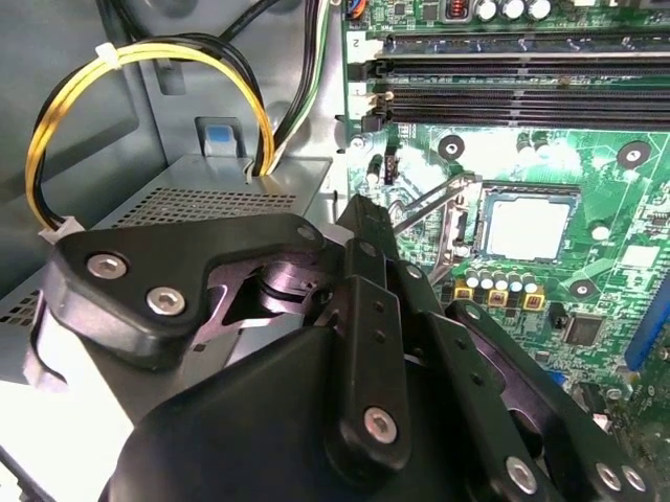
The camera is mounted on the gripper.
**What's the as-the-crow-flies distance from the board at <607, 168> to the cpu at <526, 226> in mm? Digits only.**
41

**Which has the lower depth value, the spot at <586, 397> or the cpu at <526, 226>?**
cpu at <526, 226>

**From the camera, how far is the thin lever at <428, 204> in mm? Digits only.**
209

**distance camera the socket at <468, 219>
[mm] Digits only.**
207

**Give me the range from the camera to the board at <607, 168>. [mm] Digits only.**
180

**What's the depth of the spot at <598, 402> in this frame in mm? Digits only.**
243

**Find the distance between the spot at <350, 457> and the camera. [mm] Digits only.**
60

